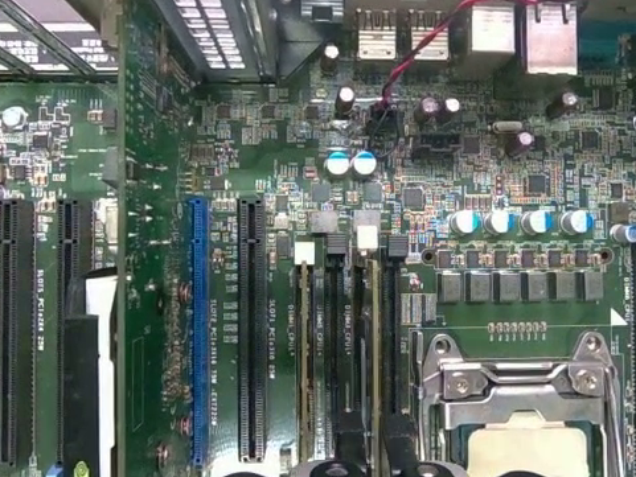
**ok so pixel (65,346) and the CPU socket at (529,447), which one is further away from the camera in this shot**
The CPU socket at (529,447).

**Need depth of pixel (200,379) from the camera.**
17.9 centimeters.

**Camera-to-pixel (192,371) range?**
17.6 centimeters.

**Tell me the distance from the viewpoint to pixel (390,300).**
18.5 centimeters.

**distance camera pixel (27,147)**
18.8 centimeters.

